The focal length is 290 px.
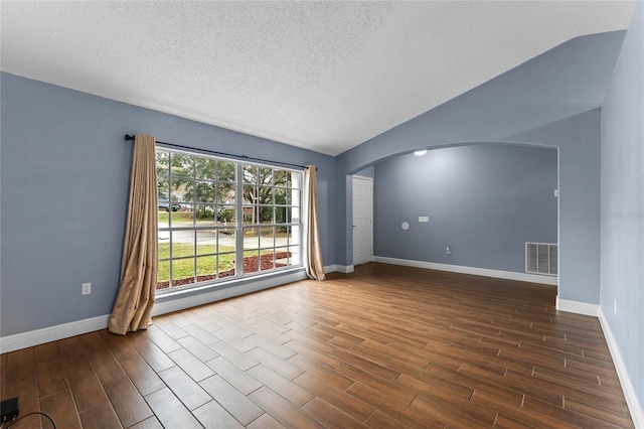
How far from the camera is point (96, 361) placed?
2393 mm

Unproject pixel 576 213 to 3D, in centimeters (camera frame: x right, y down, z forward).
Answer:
(315, -1, 354)

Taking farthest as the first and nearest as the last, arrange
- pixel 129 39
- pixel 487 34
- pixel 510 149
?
pixel 510 149 → pixel 487 34 → pixel 129 39

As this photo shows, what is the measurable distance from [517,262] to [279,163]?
4.72 m

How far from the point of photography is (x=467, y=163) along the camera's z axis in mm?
5887

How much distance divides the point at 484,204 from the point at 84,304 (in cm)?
639

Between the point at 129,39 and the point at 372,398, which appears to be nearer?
the point at 372,398

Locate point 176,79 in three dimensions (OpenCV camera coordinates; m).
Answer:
(-1.50, -1.40, 2.95)

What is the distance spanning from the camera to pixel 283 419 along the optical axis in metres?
1.69

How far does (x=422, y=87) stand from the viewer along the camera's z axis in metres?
3.91

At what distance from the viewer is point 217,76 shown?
3006 millimetres

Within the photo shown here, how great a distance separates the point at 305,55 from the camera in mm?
2926

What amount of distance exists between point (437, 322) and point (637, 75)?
2.63 meters

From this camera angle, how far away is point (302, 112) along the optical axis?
4047mm

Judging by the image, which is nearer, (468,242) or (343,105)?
(343,105)

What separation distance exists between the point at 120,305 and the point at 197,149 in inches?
80.4

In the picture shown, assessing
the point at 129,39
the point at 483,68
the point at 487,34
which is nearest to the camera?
the point at 129,39

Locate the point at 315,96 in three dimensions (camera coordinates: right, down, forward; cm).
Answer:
(-8, -153, 370)

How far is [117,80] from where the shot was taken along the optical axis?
2.83 meters

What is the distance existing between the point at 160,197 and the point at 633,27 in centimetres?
470

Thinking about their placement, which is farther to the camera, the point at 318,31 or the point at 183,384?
the point at 318,31

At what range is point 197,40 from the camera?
252 cm

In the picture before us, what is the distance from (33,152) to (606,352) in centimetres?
549
